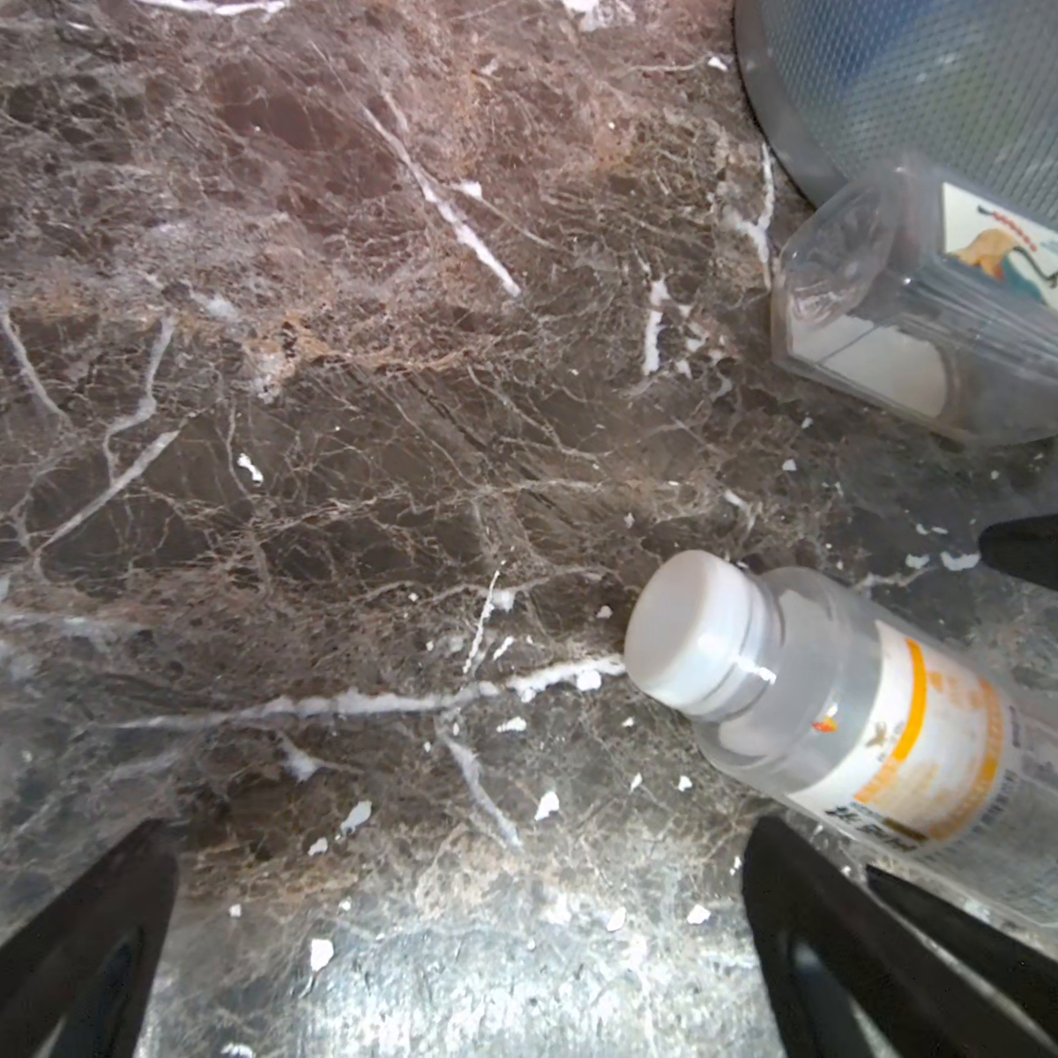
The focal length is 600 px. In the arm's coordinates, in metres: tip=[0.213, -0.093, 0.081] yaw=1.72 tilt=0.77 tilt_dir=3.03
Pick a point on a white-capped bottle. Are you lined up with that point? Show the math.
White-capped bottle: at (838, 711)
Spot straight below the gripper: (383, 784)
Error right in the image ≈ 0.097 m
Error up in the image ≈ 0.018 m
Image right, in the arm's axes = (cos(yaw), sin(yaw)) = (cos(1.72), sin(1.72)) = (-0.149, 0.989)
Image up, in the arm's axes = (-sin(yaw), cos(yaw)) = (-0.989, -0.149)
Move = error right × image right + error up × image up = 0.097 × (-0.149, 0.989) + 0.018 × (-0.989, -0.149) = (-0.032, 0.093) m
Goal = tip + move = (0.213, -0.093) + (-0.032, 0.093) = (0.181, 0.000) m
Length of the move = √((-0.032)² + 0.093²) = 0.098 m
Lined up (within 0.02 m)? 0.098 ≥ 0.02, so no
